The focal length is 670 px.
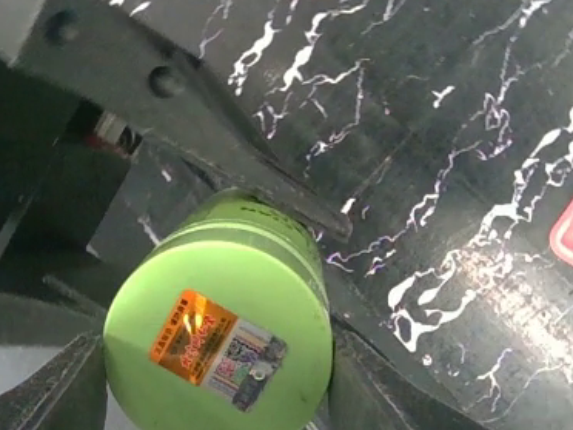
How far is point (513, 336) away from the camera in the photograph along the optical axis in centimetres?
41.9

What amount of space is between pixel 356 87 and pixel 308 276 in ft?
1.085

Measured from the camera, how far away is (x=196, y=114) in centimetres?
18.2

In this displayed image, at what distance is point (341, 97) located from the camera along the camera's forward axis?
0.464m

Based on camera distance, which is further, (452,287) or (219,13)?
(219,13)

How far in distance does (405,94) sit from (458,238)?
9.8 centimetres

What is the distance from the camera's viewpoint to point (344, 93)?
462 mm

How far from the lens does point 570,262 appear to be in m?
0.387

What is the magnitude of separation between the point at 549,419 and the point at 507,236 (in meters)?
0.114

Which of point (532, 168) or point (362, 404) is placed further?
point (532, 168)

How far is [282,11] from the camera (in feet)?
1.576

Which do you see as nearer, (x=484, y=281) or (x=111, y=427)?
(x=484, y=281)

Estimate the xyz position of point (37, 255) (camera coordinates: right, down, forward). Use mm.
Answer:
(-80, 13, 208)

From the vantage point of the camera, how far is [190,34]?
0.518 meters

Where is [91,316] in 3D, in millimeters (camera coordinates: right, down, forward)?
(-58, 30, 193)

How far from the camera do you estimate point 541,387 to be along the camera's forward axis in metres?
0.413

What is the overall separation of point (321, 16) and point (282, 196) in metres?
0.300

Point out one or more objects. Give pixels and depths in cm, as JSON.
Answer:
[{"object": "cap", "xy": [219, 344], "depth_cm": 14.0}]
